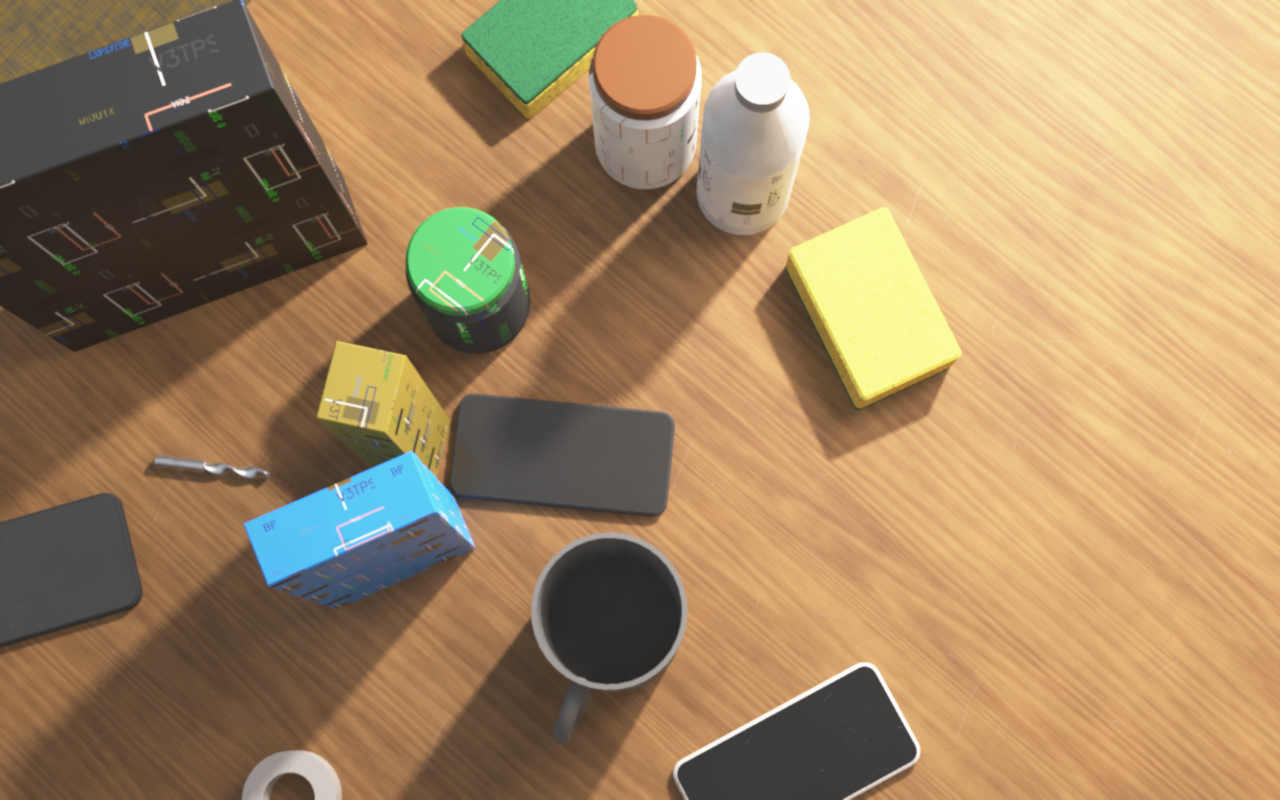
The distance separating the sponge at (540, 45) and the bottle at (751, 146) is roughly 0.209 m.
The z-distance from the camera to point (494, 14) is 1.073 m.
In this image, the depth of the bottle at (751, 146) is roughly 0.930 m.
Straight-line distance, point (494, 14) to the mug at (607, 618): 0.404 m.
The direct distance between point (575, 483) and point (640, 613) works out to 0.093 m.
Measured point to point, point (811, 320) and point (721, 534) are 0.152 m apart.
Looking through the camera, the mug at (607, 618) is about 1.025 m away.
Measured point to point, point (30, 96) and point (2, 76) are 1.312 m apart.
